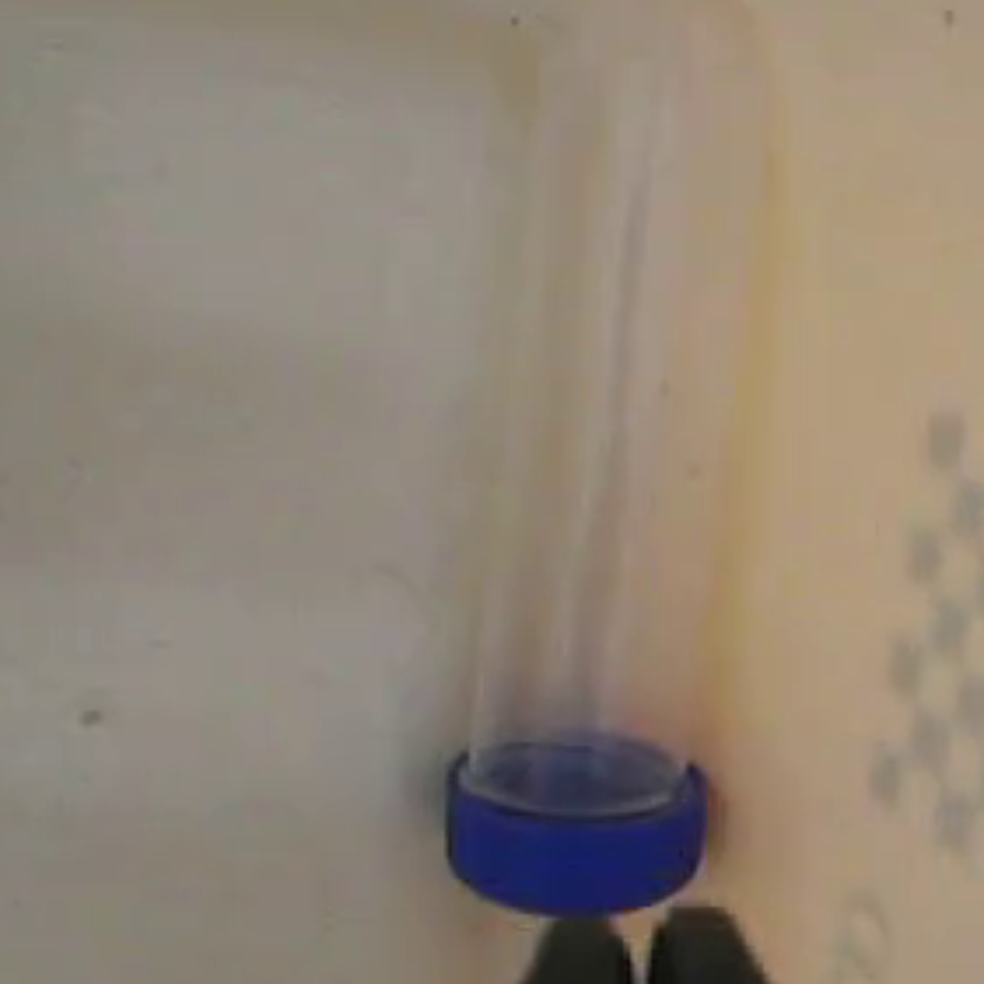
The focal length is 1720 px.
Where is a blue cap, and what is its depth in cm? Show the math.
Position in the image: (530, 863)
Edge pixels: (450, 834), (706, 846)
Size in the image = √((706 - 450)² + (846 - 834)²) = 256 px
Real size ≈ 3.4 cm
Depth = focal length · real size / size in the image = 1720 · 3.4 / 256 = 22.8 cm
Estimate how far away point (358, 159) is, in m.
0.211
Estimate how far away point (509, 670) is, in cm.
23.6
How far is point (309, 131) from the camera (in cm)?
20.8
